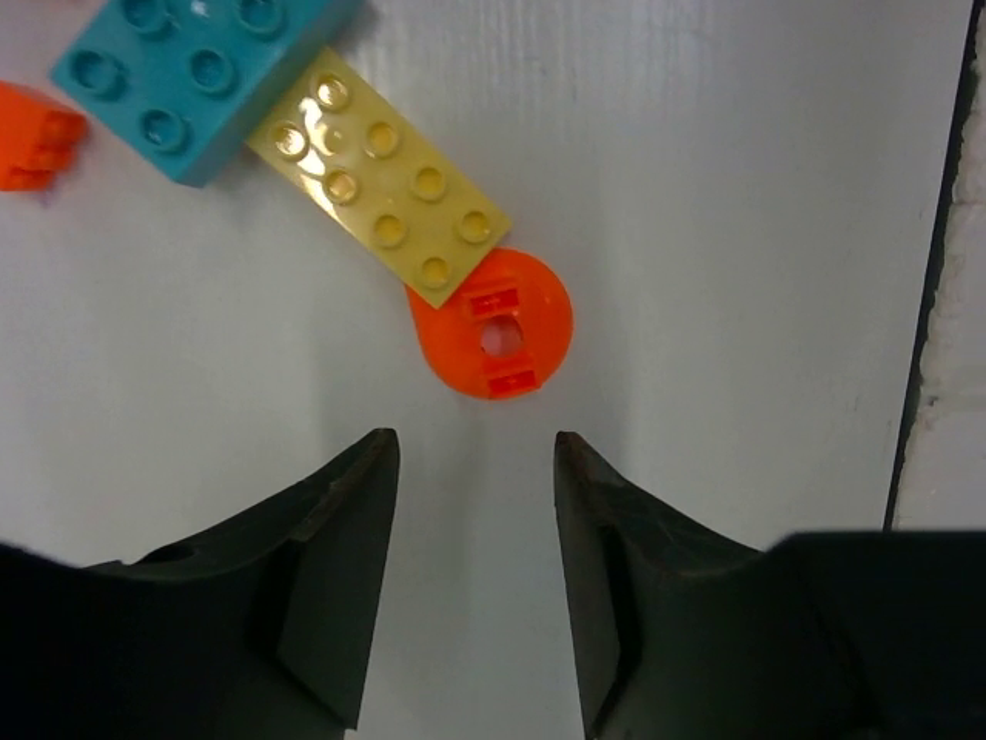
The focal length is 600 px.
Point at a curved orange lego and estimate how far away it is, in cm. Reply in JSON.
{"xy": [498, 338], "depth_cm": 17.7}
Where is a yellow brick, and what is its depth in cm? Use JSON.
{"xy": [333, 137], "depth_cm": 14.9}
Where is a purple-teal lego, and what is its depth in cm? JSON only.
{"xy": [182, 76], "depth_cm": 12.5}
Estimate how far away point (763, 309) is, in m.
0.191
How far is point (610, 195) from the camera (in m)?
0.174
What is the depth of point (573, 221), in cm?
17.5
